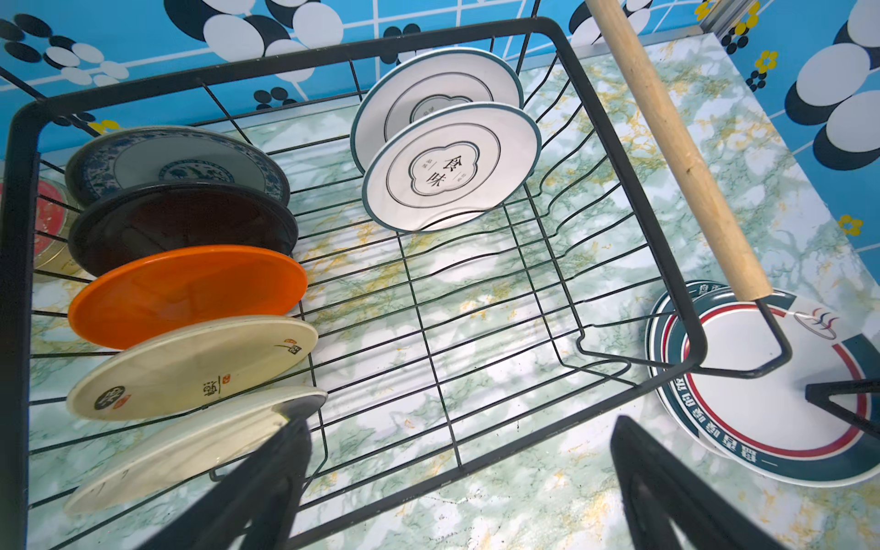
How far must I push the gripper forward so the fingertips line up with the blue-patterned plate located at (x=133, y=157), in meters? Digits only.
0.194
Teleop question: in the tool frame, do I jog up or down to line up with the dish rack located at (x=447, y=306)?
down
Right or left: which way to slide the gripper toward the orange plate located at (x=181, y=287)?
left
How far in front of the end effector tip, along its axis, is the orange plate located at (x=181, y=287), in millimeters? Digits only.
150
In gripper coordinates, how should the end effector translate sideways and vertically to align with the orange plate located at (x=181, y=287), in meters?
left 0.220 / down 0.044
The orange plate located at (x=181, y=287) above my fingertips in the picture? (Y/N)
Y.
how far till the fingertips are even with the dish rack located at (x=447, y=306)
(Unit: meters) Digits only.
0.236
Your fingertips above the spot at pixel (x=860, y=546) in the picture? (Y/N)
Y.
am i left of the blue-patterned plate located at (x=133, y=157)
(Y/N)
N.
